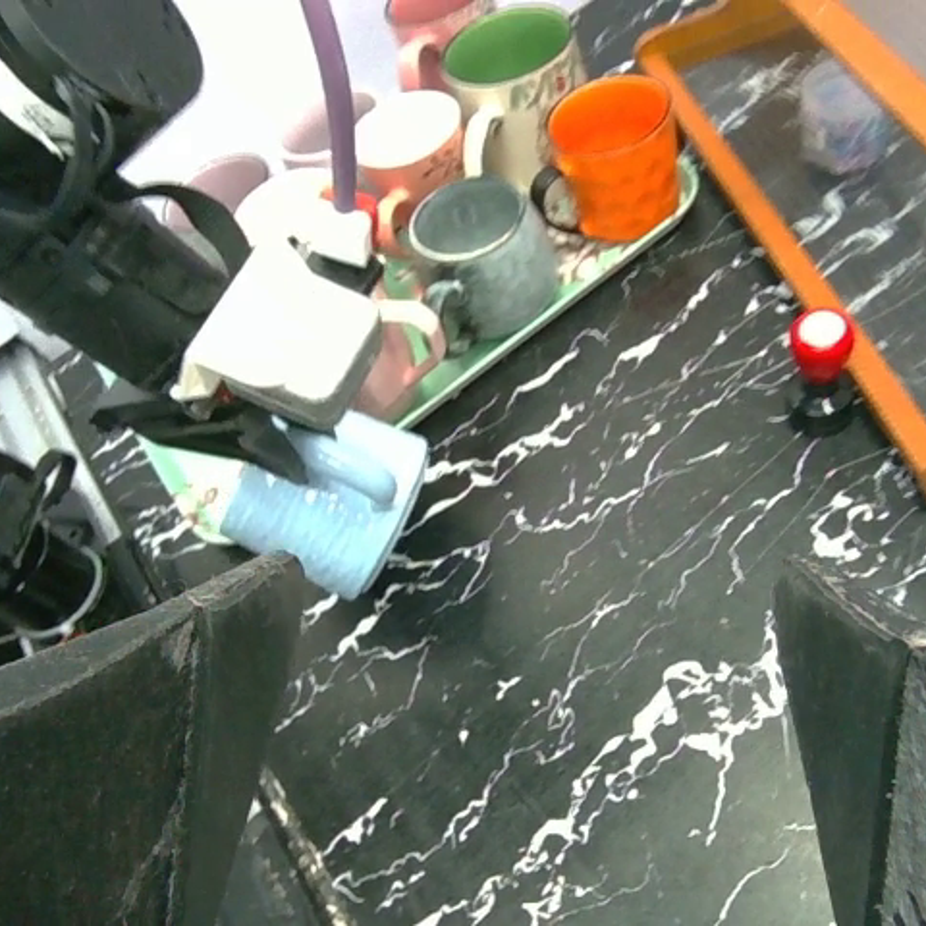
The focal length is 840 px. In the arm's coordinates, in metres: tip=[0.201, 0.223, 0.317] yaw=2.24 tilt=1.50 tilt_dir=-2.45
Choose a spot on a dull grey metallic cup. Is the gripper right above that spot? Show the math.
Dull grey metallic cup: at (489, 265)
Spot straight below the gripper: (713, 877)
Offset right in the picture ≈ -0.095 m
Offset up in the picture ≈ 0.344 m
Picture right, in the arm's axes = (cos(yaw), sin(yaw)) = (cos(2.24), sin(2.24)) = (-0.620, 0.784)
Picture up, in the arm's axes = (-sin(yaw), cos(yaw)) = (-0.784, -0.620)
Move = offset right · picture right + offset up · picture up = -0.095 · (-0.620, 0.784) + 0.344 · (-0.784, -0.620) = (-0.211, -0.288) m
Goal = tip + move = (0.201, 0.223) + (-0.211, -0.288) = (-0.010, -0.065) m
Length of the move = √((-0.211)² + (-0.288)²) = 0.357 m
Lined up (within 0.02 m)? 0.357 ≥ 0.02, so no
